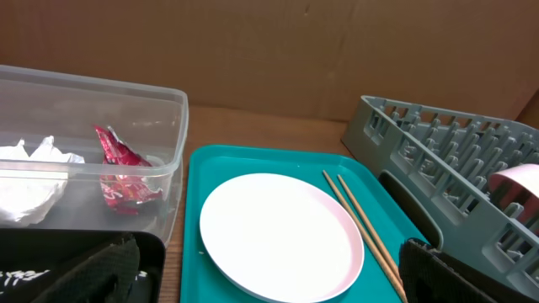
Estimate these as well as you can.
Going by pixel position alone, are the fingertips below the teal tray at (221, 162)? Yes.
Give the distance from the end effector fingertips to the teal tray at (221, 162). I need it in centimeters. The separation between the fingertips and the teal tray measures 33.7 cm.
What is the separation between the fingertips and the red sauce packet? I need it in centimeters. The gap between the jaw tips and the red sauce packet is about 17.2 cm.
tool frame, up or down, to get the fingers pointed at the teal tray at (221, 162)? In the gripper's own frame, the vertical direction toward the teal tray at (221, 162) is down.
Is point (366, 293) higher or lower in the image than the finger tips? In the image, point (366, 293) appears lower than the finger tips.
